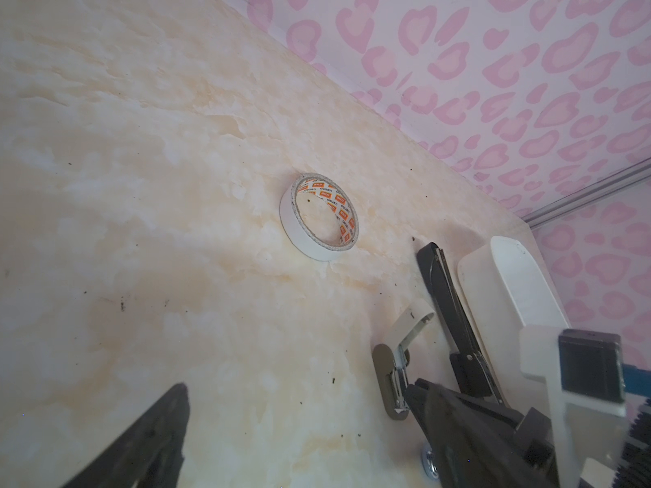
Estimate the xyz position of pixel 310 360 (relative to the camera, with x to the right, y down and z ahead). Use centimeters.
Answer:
(-1.5, 9.6, 24.2)

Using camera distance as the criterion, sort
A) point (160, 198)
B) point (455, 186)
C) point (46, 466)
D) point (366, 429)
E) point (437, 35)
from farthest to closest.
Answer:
point (455, 186)
point (437, 35)
point (366, 429)
point (160, 198)
point (46, 466)

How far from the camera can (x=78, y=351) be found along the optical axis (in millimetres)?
152

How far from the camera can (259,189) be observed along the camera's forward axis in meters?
0.284

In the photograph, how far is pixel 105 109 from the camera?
218 millimetres

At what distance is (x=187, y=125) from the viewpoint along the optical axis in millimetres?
262

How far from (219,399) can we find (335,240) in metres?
0.191

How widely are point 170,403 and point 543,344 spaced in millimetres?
209

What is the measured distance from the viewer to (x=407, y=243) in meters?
0.413

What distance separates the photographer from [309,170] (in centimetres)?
34.6

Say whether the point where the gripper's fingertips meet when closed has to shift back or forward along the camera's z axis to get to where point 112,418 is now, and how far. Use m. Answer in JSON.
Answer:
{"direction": "forward", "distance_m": 0.056}

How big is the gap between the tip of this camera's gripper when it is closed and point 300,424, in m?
0.147

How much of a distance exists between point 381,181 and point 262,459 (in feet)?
1.205

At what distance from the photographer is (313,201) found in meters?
0.327

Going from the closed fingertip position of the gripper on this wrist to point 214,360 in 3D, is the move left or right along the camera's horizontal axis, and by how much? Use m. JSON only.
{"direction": "left", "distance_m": 0.074}

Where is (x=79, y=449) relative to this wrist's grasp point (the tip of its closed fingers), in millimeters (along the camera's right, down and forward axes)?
(-125, 53, 44)

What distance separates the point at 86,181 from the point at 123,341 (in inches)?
4.50

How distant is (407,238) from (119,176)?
0.356 metres

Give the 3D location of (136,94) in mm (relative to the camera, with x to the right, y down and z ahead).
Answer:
(-177, -130, 241)

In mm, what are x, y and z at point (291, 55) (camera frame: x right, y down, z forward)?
(-56, -282, 435)

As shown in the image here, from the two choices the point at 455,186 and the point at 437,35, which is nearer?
the point at 437,35

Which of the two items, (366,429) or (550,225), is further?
(550,225)

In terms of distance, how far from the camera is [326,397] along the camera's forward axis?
23.7cm

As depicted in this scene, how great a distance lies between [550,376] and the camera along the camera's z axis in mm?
178

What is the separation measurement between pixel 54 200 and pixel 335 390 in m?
0.255

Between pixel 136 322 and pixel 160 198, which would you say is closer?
pixel 136 322

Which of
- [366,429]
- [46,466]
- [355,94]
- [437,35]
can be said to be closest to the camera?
[46,466]
